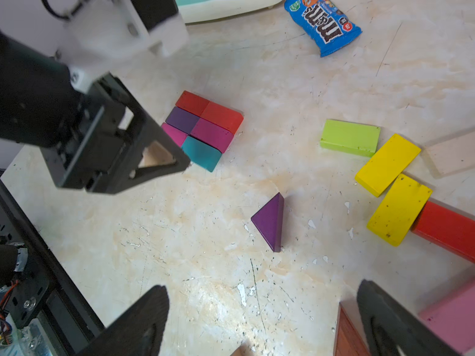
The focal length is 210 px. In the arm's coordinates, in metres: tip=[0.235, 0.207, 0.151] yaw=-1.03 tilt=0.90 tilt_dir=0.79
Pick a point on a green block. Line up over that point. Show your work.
Green block: at (350, 137)
Going straight down, the gripper lands at: (301, 282)
Offset right in the image: about 0.067 m
Offset up in the image: about 0.141 m
Image right, in the arm's axes = (cos(yaw), sin(yaw)) = (cos(-1.03), sin(-1.03)) = (0.515, -0.857)
Image up, in the arm's axes = (-sin(yaw), cos(yaw)) = (0.857, 0.515)
Move = offset right * image right + offset up * image up = 0.067 * (0.515, -0.857) + 0.141 * (0.857, 0.515) = (0.155, 0.015) m
Target = tip + move = (0.235, 0.207) + (0.155, 0.015) = (0.390, 0.222) m
Distance to move = sqrt(0.155^2 + 0.015^2) = 0.156 m
Lined up already (within 0.02 m)? 0.156 >= 0.02, so no
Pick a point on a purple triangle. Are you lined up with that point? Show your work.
Purple triangle: at (269, 223)
Going straight down, the gripper lands at: (301, 282)
Offset right in the image: about -0.026 m
Offset up in the image: about 0.053 m
Image right, in the arm's axes = (cos(yaw), sin(yaw)) = (cos(-1.03), sin(-1.03)) = (0.515, -0.857)
Image up, in the arm's axes = (-sin(yaw), cos(yaw)) = (0.857, 0.515)
Move = offset right * image right + offset up * image up = -0.026 * (0.515, -0.857) + 0.053 * (0.857, 0.515) = (0.032, 0.050) m
Target = tip + move = (0.235, 0.207) + (0.032, 0.050) = (0.267, 0.257) m
Distance to move = sqrt(0.032^2 + 0.050^2) = 0.059 m
Lined up (within 0.02 m)? 0.059 >= 0.02, so no
